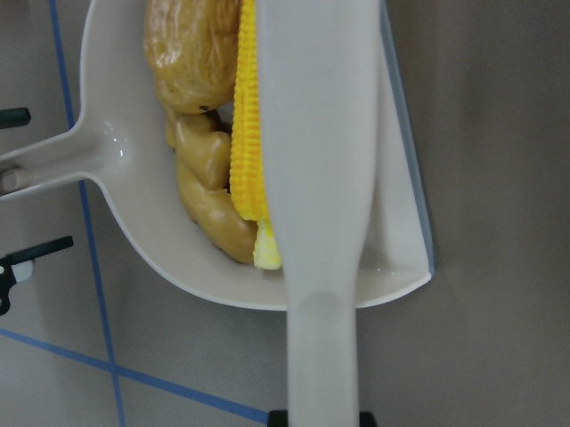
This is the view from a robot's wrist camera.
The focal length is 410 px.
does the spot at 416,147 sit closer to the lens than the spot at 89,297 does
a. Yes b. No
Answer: a
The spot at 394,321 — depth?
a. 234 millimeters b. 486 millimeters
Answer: a
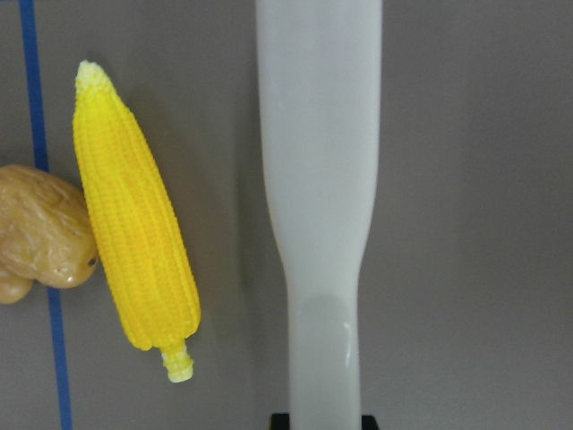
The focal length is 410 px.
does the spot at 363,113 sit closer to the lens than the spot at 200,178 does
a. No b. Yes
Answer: b
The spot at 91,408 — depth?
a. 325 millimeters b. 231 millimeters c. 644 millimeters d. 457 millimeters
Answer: a
